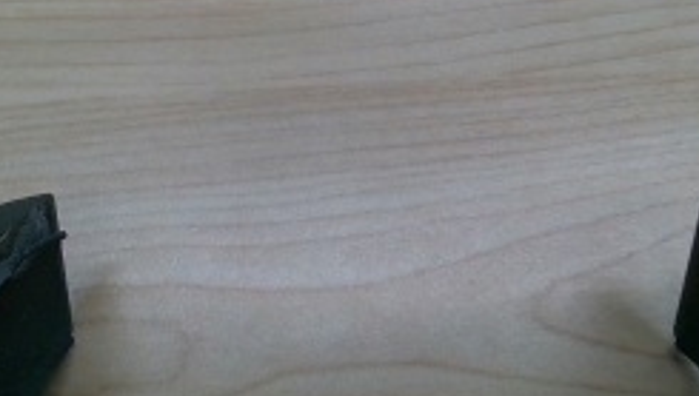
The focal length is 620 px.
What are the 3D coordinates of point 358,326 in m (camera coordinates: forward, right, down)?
(0.105, 0.001, 0.022)

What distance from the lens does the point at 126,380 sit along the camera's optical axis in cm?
10.2

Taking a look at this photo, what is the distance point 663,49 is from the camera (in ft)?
0.437

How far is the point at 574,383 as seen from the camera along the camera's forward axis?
4.16 inches

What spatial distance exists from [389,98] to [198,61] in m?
0.039

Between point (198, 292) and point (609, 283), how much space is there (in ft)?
0.240

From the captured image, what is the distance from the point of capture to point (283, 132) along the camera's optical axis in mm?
119

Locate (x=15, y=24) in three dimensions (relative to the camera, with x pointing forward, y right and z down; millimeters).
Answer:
(128, -71, -37)

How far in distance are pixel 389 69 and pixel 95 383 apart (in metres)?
0.080

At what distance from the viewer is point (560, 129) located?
0.403 feet

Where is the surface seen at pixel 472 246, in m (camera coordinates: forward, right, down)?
(0.112, 0.022, 0.009)

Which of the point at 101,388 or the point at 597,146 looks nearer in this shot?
the point at 101,388

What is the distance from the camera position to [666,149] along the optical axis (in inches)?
4.86

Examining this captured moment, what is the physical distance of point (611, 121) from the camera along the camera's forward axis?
0.125 metres

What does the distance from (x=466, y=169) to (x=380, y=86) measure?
0.94 inches

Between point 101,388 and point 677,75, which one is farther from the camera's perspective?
point 677,75

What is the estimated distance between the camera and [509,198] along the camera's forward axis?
0.116 meters

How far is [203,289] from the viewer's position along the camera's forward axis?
0.108 metres

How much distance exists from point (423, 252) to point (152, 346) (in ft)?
0.166

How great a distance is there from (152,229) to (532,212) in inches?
2.75
